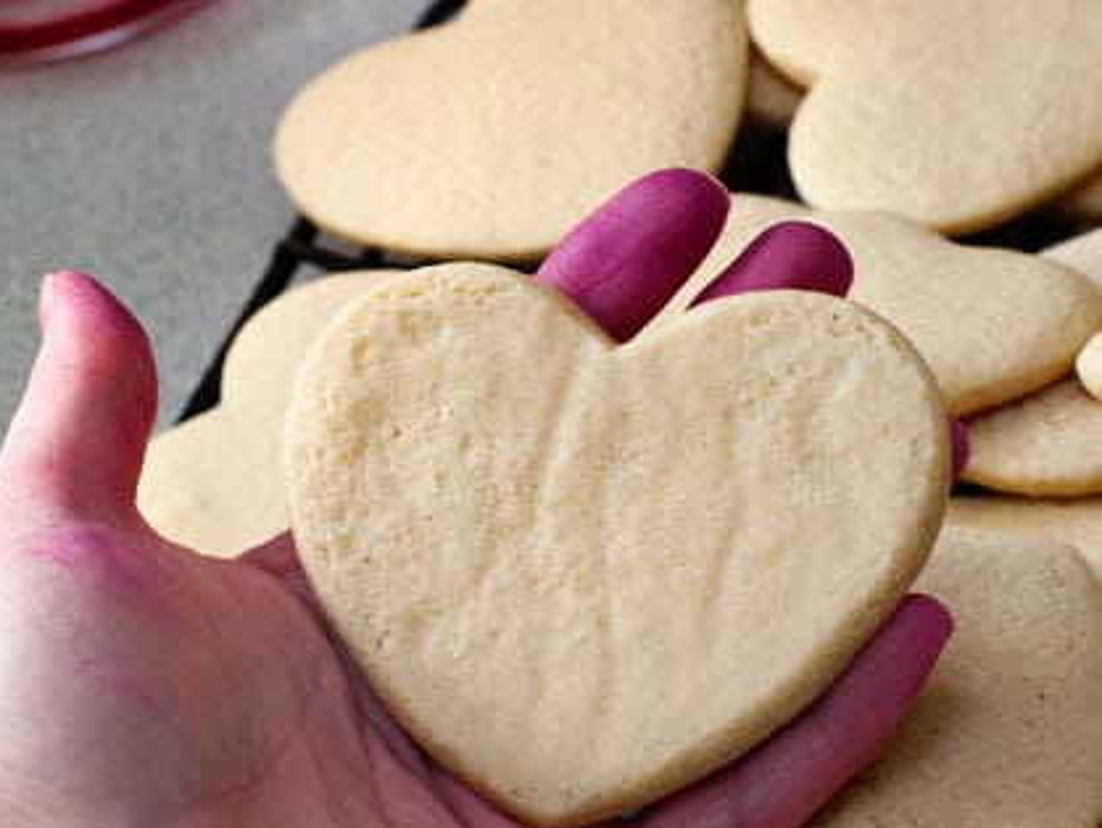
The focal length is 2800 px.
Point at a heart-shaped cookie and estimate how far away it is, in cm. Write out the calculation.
Position in the image: (607, 523)
Endpoints: (296, 533), (939, 512)
Span in the image = √((939 − 296)² + (533 − 512)²) = 643 px
True span ≈ 9.0 cm
Depth = focal length × true span ÷ span in the image = 2800 × 9.0 ÷ 643 = 39.2 cm
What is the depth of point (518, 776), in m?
0.39
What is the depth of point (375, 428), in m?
0.39
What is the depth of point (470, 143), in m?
0.54
